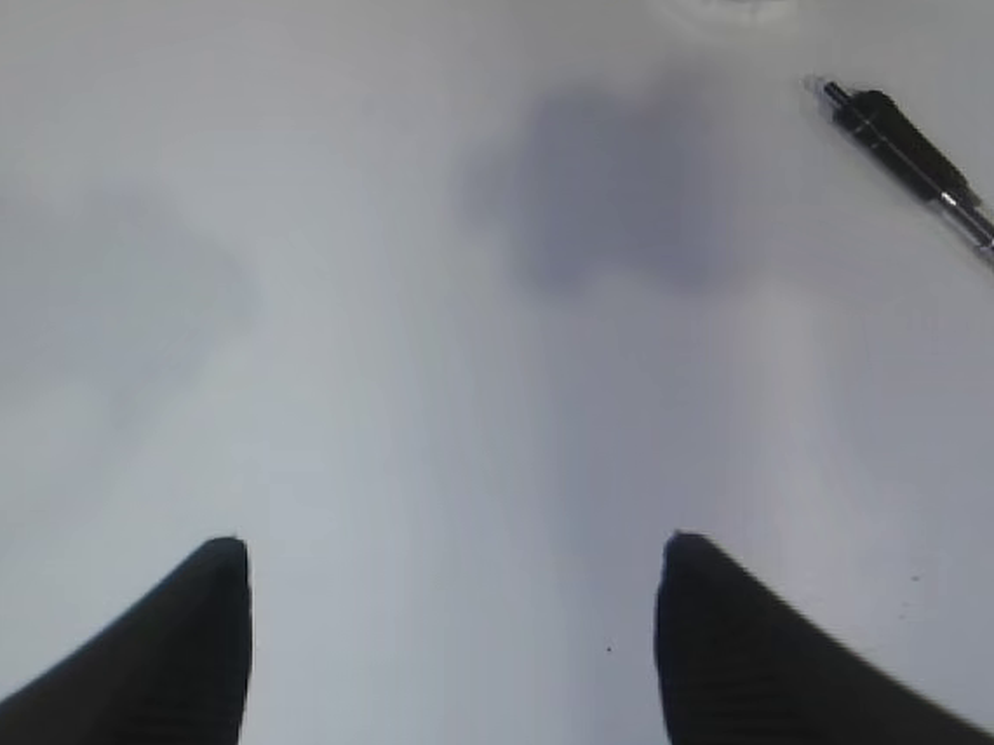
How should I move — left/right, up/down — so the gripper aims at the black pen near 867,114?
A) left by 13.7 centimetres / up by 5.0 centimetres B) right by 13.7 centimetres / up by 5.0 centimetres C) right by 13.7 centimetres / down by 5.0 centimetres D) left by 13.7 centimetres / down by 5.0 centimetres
B)
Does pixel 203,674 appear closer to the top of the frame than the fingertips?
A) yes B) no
B)
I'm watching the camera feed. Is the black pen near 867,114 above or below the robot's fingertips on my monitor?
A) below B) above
B)
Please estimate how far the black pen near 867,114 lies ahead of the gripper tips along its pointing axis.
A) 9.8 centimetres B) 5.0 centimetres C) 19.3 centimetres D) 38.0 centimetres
C)
